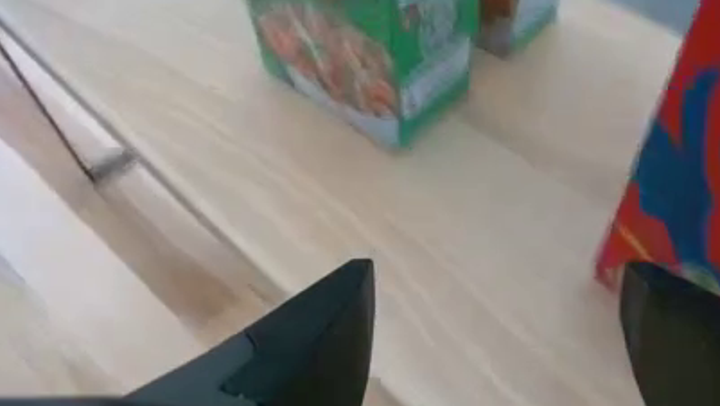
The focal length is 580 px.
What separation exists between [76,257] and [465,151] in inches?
10.70

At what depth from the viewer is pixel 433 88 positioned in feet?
0.656

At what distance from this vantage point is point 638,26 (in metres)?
0.247

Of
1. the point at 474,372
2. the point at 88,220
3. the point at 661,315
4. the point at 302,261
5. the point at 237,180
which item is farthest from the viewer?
the point at 88,220

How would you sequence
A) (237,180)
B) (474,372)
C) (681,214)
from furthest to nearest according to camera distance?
(237,180) > (474,372) > (681,214)

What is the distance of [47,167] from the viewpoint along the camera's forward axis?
42.3cm

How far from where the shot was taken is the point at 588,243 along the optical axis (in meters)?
0.179

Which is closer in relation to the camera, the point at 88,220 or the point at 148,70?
the point at 148,70

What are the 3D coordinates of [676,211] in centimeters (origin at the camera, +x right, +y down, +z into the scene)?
(7.0, 0.2, 12.0)

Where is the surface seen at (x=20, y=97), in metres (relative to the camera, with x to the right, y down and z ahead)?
(-0.250, -0.079, 0.469)

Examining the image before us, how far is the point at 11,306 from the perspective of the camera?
14.13 inches

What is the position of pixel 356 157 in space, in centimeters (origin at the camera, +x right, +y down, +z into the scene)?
(0.0, -1.6, 21.0)

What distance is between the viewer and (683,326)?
2.99 inches

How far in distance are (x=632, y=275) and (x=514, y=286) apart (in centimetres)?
7.9

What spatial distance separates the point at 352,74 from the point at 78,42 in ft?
0.441

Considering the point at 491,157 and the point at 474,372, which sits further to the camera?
the point at 491,157

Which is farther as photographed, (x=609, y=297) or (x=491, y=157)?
(x=491, y=157)

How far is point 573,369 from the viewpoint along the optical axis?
15.5cm

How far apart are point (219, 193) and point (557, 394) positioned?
12.6 centimetres

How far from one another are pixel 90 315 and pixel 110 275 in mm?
25

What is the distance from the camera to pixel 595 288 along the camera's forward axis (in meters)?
0.169

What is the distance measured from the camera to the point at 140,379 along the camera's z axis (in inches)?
12.78

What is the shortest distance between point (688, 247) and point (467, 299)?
67 mm
